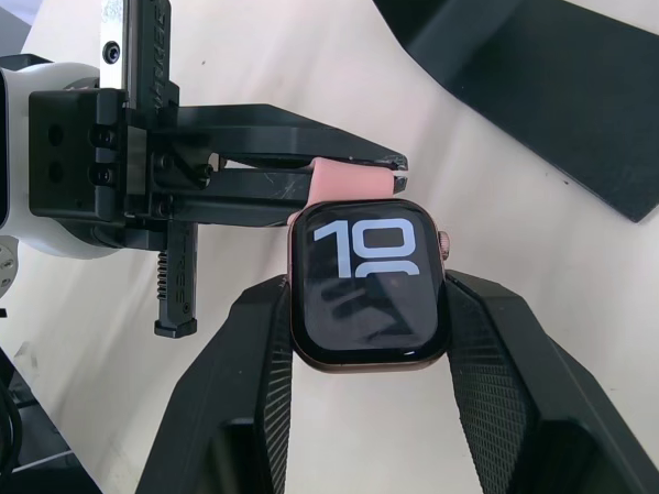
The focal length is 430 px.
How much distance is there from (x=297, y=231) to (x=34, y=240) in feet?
0.31

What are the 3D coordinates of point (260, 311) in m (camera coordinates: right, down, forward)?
(-0.013, 0.012, 0.081)

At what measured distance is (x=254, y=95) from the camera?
27.2 cm

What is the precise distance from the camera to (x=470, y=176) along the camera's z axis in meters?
0.18

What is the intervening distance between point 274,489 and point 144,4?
127 mm

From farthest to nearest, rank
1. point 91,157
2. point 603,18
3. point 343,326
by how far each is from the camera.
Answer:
1. point 603,18
2. point 91,157
3. point 343,326

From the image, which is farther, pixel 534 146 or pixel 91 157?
pixel 534 146

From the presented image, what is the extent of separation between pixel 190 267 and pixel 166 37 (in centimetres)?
7.5

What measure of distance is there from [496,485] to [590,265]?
0.10 metres

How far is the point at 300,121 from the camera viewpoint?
0.12 m

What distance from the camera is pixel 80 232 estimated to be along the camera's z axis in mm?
140

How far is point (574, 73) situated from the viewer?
16.0cm

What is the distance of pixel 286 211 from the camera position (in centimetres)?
12.8

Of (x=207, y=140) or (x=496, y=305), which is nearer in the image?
(x=496, y=305)

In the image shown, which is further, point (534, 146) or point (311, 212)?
point (534, 146)

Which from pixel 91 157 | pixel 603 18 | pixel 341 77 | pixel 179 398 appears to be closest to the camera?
pixel 179 398

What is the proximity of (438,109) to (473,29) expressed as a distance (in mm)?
35

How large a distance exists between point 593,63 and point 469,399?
14.0 cm

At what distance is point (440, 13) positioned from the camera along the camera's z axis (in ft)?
0.58

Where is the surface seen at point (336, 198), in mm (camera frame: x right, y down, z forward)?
(2, -12, 113)

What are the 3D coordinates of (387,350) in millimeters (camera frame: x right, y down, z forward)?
(12, 21, 89)

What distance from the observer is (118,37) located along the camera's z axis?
0.12 m

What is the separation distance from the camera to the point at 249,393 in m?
0.06
